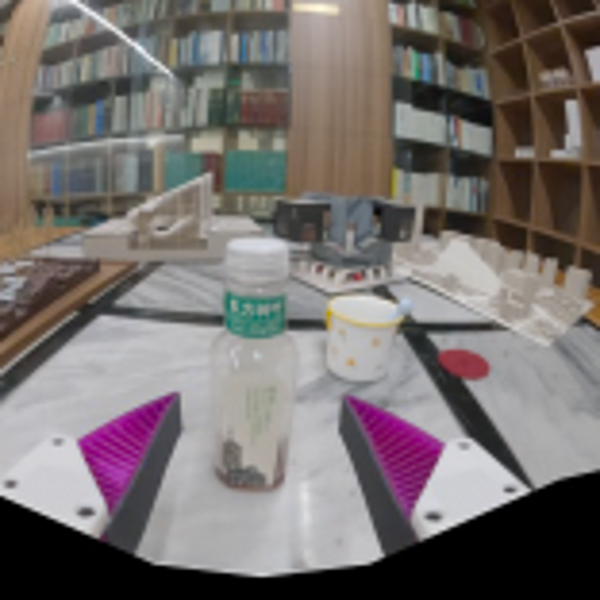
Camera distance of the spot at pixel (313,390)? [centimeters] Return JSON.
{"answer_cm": 41.0}
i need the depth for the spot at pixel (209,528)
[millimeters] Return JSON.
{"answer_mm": 210}
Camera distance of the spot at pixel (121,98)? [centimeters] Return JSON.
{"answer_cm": 195.5}
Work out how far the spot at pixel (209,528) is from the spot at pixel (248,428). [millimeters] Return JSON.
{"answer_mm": 95}
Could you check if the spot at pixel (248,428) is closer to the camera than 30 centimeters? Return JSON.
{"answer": true}
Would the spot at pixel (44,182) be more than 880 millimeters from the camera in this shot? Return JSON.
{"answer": true}
